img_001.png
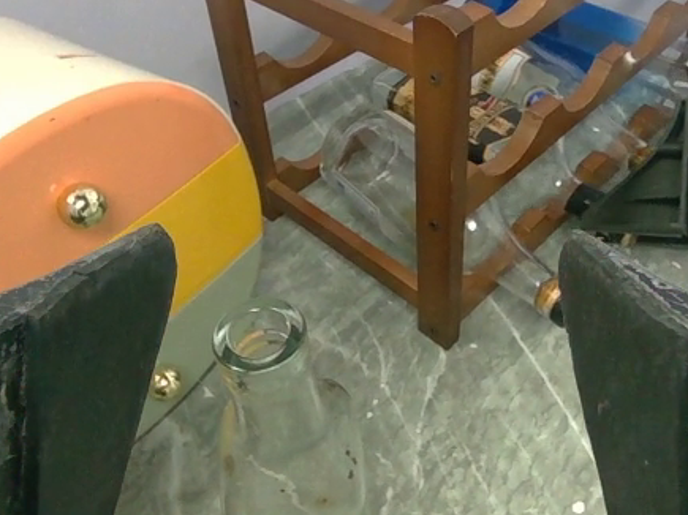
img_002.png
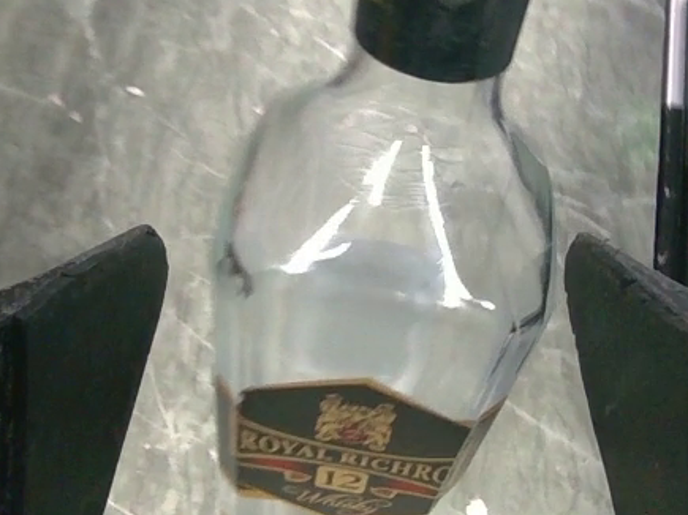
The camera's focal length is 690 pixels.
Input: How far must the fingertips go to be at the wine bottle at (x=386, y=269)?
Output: 3.4 cm
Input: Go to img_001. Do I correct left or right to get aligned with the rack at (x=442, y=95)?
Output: Right
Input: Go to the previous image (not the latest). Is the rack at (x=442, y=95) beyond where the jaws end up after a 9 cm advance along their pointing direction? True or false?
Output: True
